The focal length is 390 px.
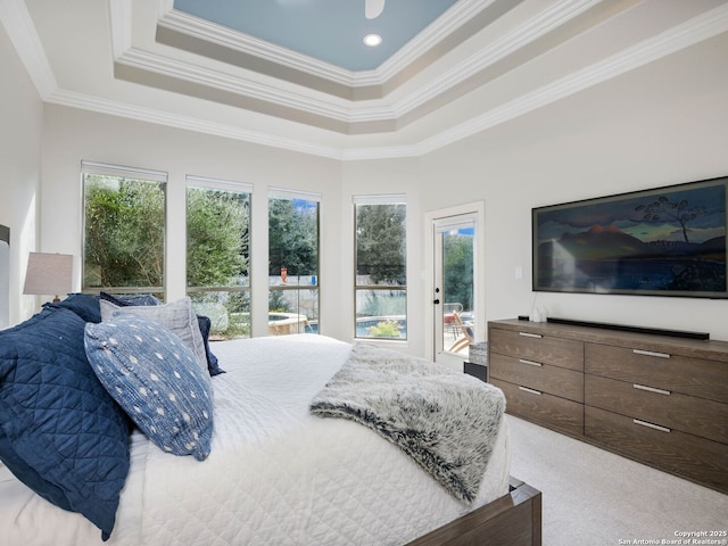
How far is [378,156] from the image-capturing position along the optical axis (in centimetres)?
498

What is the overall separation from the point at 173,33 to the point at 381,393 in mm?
3259

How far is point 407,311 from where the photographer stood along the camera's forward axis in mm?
4895

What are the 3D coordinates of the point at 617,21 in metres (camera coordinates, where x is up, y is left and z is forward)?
(1.62, -1.63, 2.53)

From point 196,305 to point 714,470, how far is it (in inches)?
168

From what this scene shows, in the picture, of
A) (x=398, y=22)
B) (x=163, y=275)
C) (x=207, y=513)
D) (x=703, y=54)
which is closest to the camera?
(x=207, y=513)

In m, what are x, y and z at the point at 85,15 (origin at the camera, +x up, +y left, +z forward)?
(1.58, 1.71, 2.42)

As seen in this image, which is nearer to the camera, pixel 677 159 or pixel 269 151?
pixel 677 159

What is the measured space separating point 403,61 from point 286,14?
3.64 feet

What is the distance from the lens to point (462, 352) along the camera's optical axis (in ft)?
14.6

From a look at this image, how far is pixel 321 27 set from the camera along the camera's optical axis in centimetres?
317

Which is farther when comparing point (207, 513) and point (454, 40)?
point (454, 40)

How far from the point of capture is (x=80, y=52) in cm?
283

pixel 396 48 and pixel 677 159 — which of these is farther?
pixel 396 48

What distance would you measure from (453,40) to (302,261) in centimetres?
285

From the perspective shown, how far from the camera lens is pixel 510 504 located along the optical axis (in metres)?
1.48

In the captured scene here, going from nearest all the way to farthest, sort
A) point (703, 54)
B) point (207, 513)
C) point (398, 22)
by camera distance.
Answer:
point (207, 513)
point (703, 54)
point (398, 22)

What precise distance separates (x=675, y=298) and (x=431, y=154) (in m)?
2.89

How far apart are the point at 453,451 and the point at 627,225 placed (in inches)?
94.4

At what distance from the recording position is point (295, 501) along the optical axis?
1114mm

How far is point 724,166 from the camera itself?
8.04 feet

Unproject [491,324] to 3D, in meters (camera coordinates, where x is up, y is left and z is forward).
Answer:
(-0.44, -1.09, 3.36)

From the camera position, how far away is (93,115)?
3590 mm
